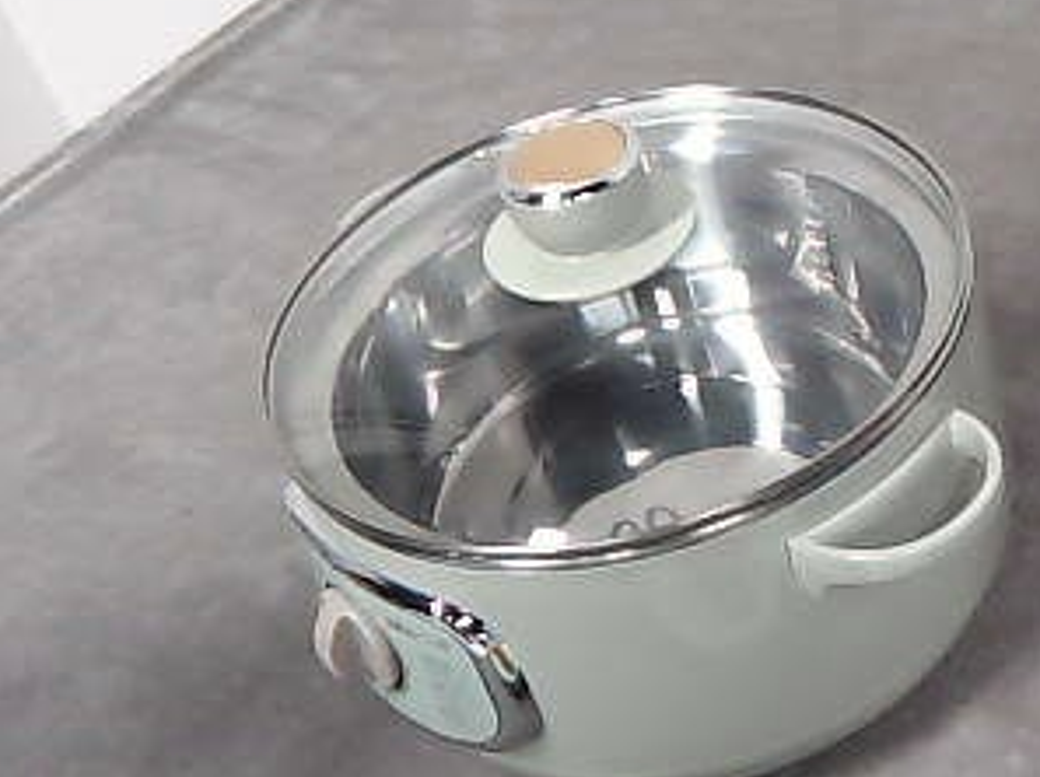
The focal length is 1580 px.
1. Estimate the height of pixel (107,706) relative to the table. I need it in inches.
~0.0 inches
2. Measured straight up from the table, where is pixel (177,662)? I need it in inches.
~0.0 inches
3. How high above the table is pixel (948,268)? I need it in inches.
~5.2 inches
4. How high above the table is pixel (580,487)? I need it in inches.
~1.2 inches
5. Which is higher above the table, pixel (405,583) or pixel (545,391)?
pixel (405,583)
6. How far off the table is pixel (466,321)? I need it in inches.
~3.9 inches
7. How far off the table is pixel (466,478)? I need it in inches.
~2.3 inches
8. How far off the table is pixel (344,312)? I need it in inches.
~5.0 inches
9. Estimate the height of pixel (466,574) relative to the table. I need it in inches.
~5.0 inches
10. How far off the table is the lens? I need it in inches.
~17.7 inches
